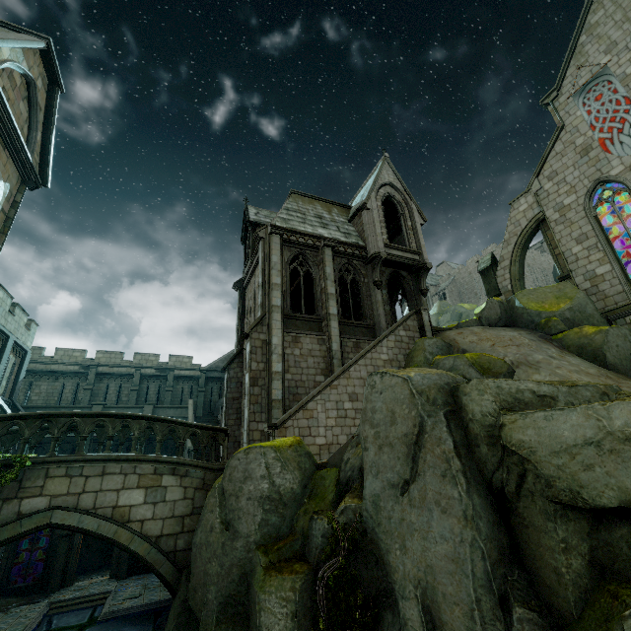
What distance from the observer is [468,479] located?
5590 millimetres

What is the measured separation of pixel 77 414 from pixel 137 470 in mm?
2449

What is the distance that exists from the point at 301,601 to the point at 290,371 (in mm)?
9914

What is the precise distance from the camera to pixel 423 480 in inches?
236

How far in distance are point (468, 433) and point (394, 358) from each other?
9.52m

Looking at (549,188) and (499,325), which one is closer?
(499,325)

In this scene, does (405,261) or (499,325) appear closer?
(499,325)

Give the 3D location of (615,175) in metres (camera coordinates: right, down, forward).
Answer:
(15.45, -7.18, 16.23)

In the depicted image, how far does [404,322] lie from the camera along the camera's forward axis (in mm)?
16688

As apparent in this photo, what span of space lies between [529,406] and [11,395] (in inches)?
1147

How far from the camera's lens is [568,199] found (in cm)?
1830

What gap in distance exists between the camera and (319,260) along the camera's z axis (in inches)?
757

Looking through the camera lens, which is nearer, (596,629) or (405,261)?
(596,629)

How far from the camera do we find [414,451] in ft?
21.2

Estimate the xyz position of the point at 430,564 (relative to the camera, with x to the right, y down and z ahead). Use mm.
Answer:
(1972, 4275, 5418)

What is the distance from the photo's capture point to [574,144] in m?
18.4

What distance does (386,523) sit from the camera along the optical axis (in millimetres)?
6297

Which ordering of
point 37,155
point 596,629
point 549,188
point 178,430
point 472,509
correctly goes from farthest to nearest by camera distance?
point 549,188 → point 37,155 → point 178,430 → point 472,509 → point 596,629

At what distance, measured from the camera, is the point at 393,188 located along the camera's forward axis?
2362 cm

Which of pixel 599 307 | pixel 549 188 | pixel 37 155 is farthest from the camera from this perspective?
pixel 549 188

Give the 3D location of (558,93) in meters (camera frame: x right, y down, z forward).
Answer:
(15.00, -13.72, 19.47)

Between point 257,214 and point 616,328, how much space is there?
22204 mm

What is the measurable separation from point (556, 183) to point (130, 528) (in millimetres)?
26090
